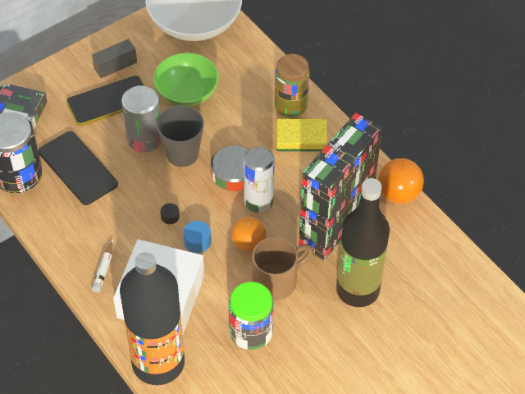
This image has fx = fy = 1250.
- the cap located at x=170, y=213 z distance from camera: 222 centimeters
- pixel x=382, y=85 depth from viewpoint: 329 centimeters
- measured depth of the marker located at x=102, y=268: 216 centimeters
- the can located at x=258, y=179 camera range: 216 centimeters
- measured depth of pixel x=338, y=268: 210 centimeters
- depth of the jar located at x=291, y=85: 229 centimeters
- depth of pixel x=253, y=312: 200 centimeters
